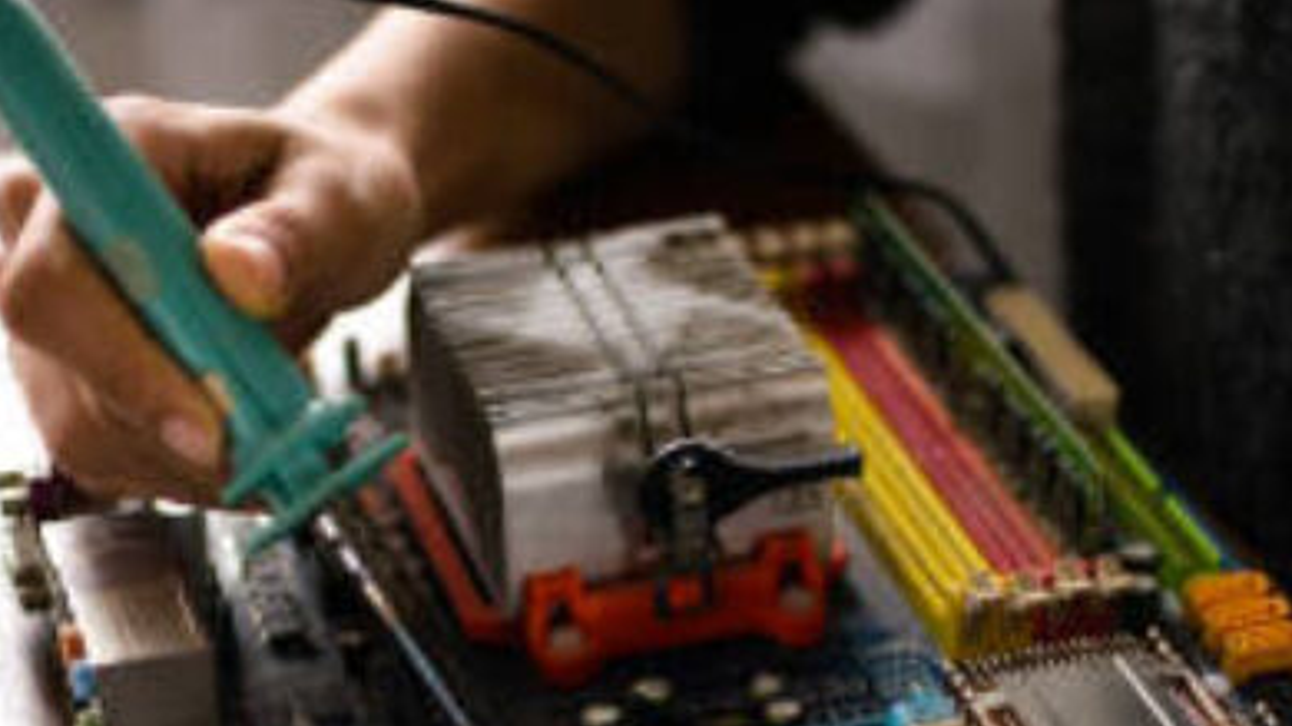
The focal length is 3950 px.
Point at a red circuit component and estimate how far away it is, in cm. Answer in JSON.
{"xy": [627, 601], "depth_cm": 71.4}
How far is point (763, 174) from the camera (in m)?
0.914
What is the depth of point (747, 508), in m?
0.713
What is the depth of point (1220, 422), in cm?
88.7
